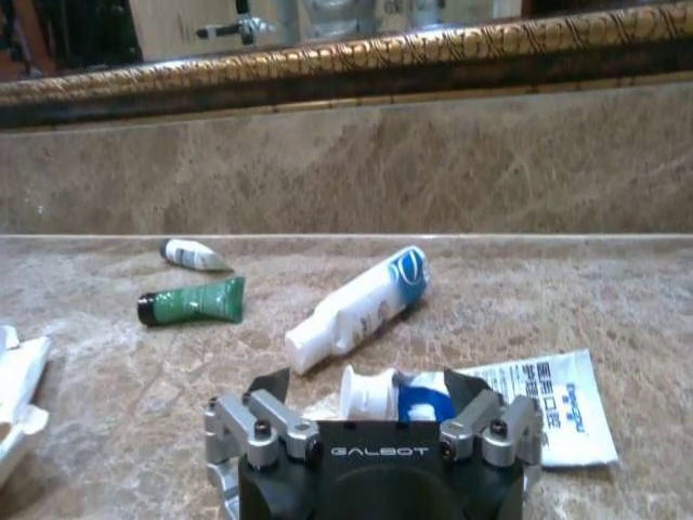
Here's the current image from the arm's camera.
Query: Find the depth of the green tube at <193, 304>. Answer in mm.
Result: about 341 mm
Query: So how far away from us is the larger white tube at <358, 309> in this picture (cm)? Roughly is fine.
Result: about 29 cm
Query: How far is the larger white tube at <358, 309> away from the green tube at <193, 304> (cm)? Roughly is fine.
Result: about 17 cm
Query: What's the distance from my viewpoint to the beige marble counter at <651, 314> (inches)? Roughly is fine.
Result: about 12 in
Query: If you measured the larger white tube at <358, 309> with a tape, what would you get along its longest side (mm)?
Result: about 140 mm
